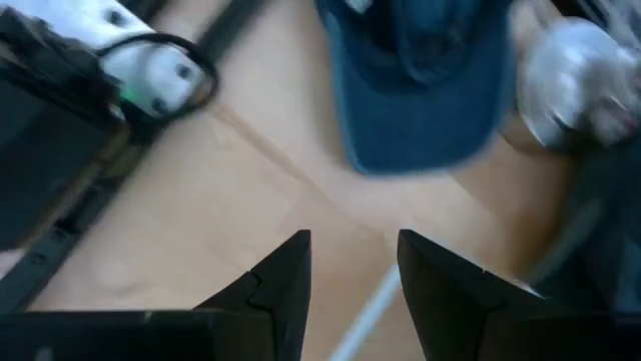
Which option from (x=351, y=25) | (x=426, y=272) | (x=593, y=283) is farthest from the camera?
(x=593, y=283)

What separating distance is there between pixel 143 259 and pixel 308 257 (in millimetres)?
229

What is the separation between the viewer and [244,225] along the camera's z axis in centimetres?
28.2

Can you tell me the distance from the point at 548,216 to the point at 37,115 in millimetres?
426

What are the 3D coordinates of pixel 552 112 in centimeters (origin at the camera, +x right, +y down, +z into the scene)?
(21.1, -6.5, 29.5)

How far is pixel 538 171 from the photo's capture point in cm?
34.4

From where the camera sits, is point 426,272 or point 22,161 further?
point 22,161

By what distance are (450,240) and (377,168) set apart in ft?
0.39

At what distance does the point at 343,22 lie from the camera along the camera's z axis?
239mm

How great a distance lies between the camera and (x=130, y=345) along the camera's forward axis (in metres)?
0.04

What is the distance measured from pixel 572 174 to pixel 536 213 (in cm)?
6.2

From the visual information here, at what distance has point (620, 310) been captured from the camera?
0.27 meters

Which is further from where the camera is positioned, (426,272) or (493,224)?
(493,224)

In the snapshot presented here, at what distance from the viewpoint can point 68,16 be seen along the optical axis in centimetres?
22.0

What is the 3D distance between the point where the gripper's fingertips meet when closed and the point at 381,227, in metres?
0.21

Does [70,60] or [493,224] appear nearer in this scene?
[70,60]

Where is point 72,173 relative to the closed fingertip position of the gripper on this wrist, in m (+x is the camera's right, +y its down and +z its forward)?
(-0.101, -0.023, 0.007)

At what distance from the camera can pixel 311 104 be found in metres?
0.28

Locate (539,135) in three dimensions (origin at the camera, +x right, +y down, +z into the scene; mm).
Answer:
(208, -46, 310)

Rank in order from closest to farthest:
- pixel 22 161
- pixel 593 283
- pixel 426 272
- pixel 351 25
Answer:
1. pixel 426 272
2. pixel 22 161
3. pixel 351 25
4. pixel 593 283

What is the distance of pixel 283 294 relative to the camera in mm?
65

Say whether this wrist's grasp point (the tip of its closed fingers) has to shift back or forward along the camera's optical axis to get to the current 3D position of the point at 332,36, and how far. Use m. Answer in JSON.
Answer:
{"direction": "forward", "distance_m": 0.122}

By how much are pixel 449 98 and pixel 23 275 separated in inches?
14.03

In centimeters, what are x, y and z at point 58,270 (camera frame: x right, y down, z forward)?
(-20.5, 6.7, 24.9)

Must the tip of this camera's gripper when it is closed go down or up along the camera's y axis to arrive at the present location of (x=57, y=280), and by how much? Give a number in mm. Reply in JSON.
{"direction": "down", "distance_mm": 56}

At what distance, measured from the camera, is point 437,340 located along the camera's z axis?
0.08 metres

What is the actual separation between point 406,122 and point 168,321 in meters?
0.28
